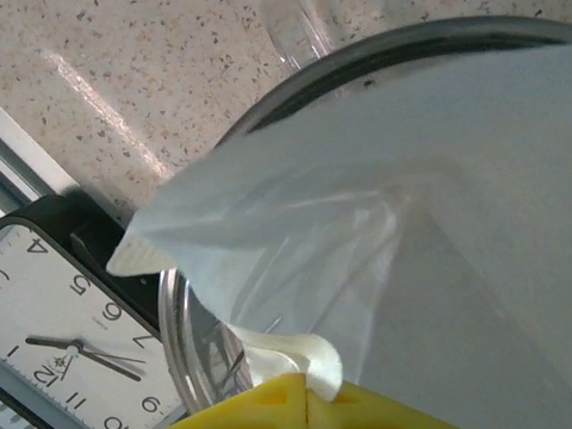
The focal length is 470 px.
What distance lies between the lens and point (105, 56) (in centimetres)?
23.9

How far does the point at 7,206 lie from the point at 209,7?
161 millimetres

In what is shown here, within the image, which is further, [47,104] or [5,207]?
[5,207]

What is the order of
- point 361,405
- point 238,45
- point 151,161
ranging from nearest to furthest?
point 361,405 < point 238,45 < point 151,161

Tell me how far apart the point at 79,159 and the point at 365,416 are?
0.232 meters

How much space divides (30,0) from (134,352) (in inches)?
7.38

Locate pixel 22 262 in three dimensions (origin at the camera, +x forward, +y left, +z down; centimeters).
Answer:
(24.4, 13.7, 2.5)

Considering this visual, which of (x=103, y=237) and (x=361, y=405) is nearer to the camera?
(x=361, y=405)

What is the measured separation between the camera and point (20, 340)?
10.19 inches

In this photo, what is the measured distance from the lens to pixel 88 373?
26.3 cm

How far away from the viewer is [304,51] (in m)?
0.231

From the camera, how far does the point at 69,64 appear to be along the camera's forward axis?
0.794 feet

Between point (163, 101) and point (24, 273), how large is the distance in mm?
116

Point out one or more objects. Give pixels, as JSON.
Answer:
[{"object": "white paper coffee filter", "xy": [478, 172]}]

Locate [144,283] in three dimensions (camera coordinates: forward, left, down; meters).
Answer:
(0.254, 0.076, 0.037)

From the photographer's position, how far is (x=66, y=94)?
247 millimetres

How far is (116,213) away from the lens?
265 mm

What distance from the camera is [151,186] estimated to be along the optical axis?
25.9cm
